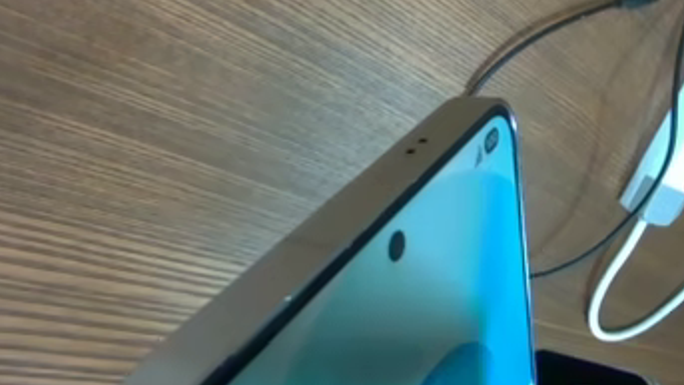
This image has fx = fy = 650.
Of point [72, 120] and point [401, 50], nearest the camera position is point [72, 120].
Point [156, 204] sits 12.2 inches from the camera.
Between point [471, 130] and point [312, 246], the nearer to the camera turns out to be point [312, 246].
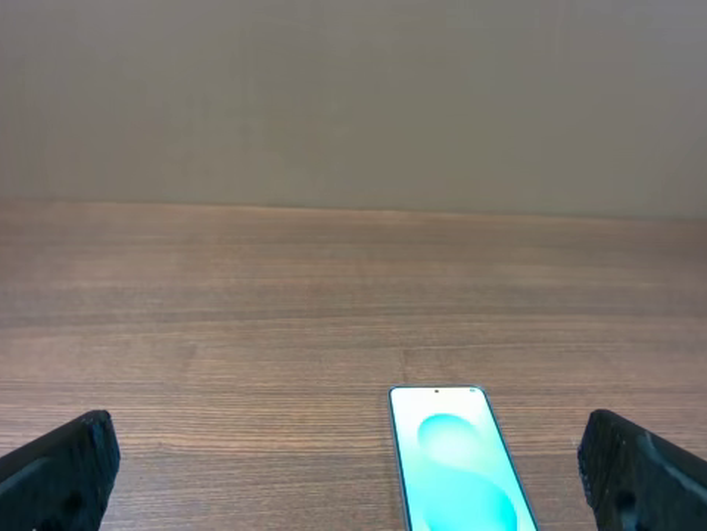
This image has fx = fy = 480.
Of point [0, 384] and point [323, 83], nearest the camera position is point [0, 384].
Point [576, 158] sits 24.2 inches from the camera.
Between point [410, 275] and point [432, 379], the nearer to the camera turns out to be point [432, 379].
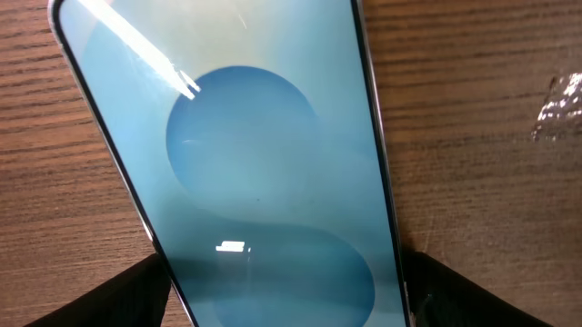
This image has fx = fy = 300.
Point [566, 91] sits 3.2 inches from the camera.
